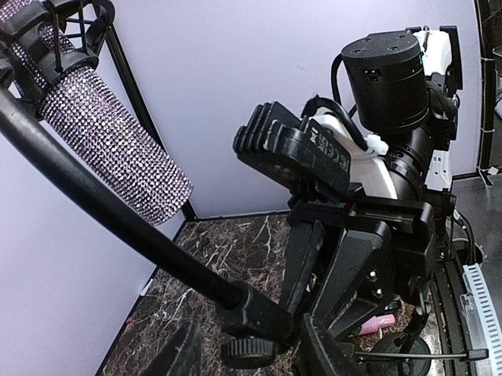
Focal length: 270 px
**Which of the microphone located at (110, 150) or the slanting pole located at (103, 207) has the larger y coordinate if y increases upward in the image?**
the microphone

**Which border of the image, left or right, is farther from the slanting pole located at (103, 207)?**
right

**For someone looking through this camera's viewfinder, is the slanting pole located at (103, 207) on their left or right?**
left

